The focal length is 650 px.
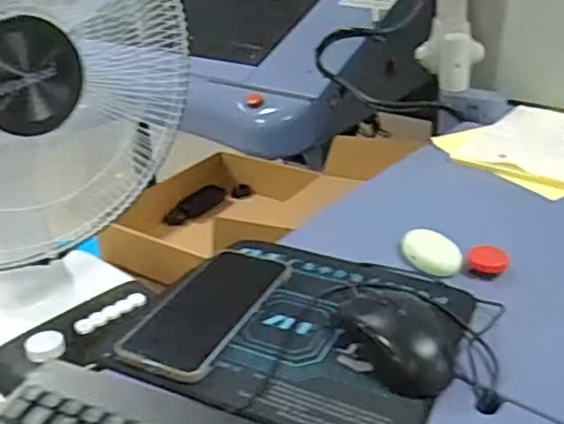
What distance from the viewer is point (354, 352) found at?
48.5cm

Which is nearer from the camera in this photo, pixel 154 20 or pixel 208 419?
pixel 208 419

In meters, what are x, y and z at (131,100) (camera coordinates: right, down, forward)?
(-0.201, -0.149, 0.869)

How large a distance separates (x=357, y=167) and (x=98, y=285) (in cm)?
52.3

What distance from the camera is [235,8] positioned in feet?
7.881

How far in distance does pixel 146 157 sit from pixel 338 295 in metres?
0.457

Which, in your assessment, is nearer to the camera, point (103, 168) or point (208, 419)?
point (208, 419)

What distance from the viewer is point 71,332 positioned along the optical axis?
34.48 inches

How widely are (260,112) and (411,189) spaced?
38.44 inches

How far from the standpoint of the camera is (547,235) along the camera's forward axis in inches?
25.14

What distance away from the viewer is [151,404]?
405 mm

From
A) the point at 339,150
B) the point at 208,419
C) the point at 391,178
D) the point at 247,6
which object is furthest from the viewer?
the point at 247,6

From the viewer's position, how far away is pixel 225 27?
2466 mm

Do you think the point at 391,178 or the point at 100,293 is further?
the point at 100,293

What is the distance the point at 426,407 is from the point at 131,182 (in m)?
0.595

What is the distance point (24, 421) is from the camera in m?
0.405

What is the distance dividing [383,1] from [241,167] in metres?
0.638

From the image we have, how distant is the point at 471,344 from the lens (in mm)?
479

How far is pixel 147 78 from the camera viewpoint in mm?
865

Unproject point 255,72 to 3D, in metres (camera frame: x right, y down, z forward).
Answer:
(-0.069, -0.362, 1.684)

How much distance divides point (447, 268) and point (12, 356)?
0.605 meters

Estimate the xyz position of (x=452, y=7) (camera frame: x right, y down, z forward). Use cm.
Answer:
(25.3, -30.3, 95.0)

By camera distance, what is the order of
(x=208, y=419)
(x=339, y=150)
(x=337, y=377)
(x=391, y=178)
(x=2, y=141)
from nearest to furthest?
1. (x=208, y=419)
2. (x=337, y=377)
3. (x=391, y=178)
4. (x=2, y=141)
5. (x=339, y=150)
